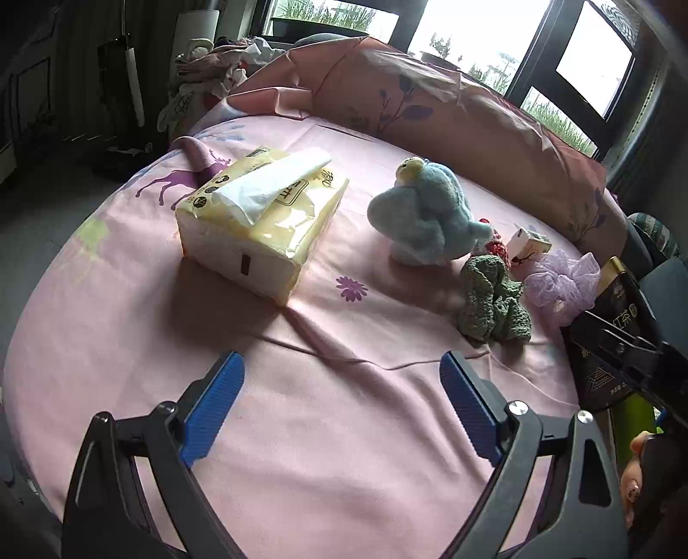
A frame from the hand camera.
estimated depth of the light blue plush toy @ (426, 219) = 204 mm
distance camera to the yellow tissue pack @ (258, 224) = 144 mm
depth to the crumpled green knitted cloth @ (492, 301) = 213 mm
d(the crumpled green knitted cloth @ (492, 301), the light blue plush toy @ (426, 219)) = 97 mm
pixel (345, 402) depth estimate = 146 mm
